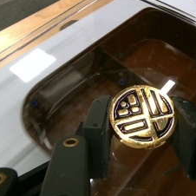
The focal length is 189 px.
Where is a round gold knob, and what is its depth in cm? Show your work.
Position in the image: (141, 115)
Edge pixels: (109, 117), (174, 117)
Size in pixels = 174 - 109 = 65 px
Physical size ~ 3.0 cm
Depth = focal length * physical size / size in pixels = 189 * 3.0 / 65 = 8.7 cm
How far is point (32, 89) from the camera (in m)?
0.186
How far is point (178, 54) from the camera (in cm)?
30.3
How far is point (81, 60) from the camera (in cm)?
22.0
